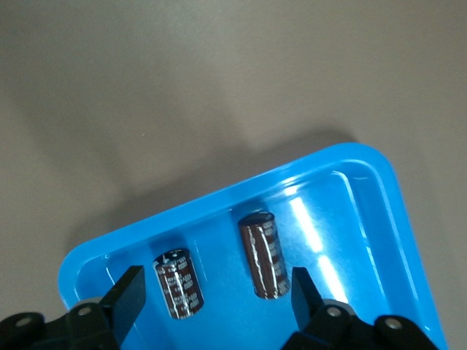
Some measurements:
How much does the wrist need to advance for the fingertips to be even with the dark brown cylindrical capacitor at column 174, row 267 (cm)? Digits only.
=> 4
Which way should the end effector shift to line up with the dark brown cylindrical capacitor at column 174, row 267, left or right?
=> left
